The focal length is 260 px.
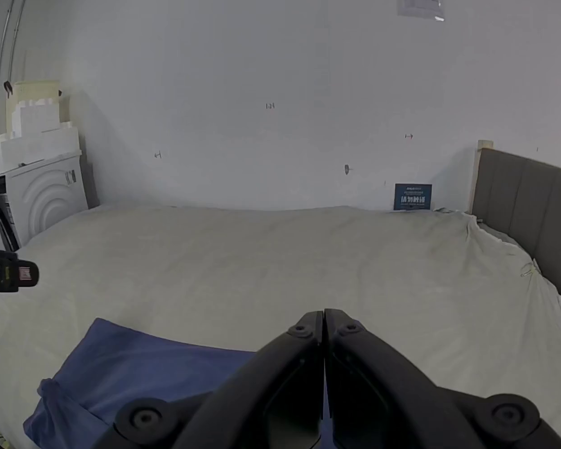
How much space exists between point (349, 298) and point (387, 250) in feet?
0.817

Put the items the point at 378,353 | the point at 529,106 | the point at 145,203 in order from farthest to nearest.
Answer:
the point at 145,203 > the point at 529,106 > the point at 378,353

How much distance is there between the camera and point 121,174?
4.521 ft

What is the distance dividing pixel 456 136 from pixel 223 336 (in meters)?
1.158

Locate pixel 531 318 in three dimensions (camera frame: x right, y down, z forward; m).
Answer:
(0.503, 0.217, 0.329)

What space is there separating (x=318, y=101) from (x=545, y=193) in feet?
3.018

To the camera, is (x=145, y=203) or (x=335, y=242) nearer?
(x=335, y=242)

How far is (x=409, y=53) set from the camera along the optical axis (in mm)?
819

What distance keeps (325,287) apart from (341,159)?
663 millimetres

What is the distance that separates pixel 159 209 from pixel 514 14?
2051 mm

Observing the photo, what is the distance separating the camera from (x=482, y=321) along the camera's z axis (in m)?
0.382

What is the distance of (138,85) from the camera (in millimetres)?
1152

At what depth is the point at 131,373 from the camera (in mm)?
377

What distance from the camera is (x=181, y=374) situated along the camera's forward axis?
385mm

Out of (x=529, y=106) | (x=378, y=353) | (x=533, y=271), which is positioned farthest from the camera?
(x=529, y=106)

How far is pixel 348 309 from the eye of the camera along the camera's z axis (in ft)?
1.681

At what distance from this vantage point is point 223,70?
1.033 m

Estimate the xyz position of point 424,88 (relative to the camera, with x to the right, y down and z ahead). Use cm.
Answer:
(59.8, -57.9, 86.2)

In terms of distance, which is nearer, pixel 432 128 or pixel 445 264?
pixel 445 264

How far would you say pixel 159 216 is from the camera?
1.124 meters

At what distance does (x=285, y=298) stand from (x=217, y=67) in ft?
3.445

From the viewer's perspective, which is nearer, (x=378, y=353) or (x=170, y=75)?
(x=378, y=353)

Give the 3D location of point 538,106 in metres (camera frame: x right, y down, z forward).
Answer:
(1.247, -0.570, 0.706)
